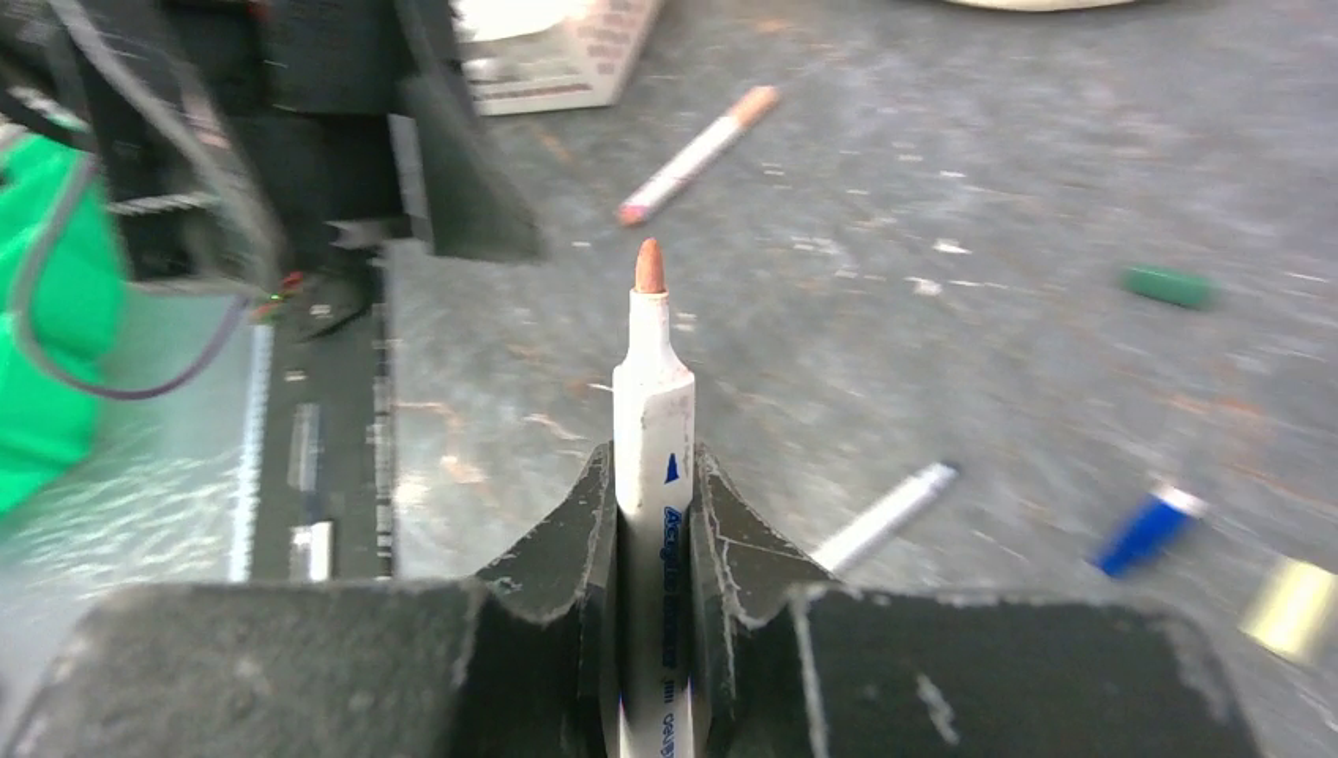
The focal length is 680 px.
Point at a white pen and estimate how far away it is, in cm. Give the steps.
Location: (652, 378)
Opposite edges: (617, 499), (691, 499)
Size in the image = 691 − 617 = 74 px
Real size ≈ 1.2 cm
Distance = focal length × real size ÷ size in the image = 680 × 1.2 ÷ 74 = 11.0 cm
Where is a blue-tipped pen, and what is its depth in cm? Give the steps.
Location: (1173, 506)
Opposite edges: (1102, 569), (1187, 494)
Size in the image = √((1187 − 1102)² + (569 − 494)²) = 113 px
Real size ≈ 4.3 cm
Distance = focal length × real size ÷ size in the image = 680 × 4.3 ÷ 113 = 25.9 cm
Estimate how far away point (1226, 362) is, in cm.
26.9
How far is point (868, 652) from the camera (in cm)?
3.2
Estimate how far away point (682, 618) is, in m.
0.113
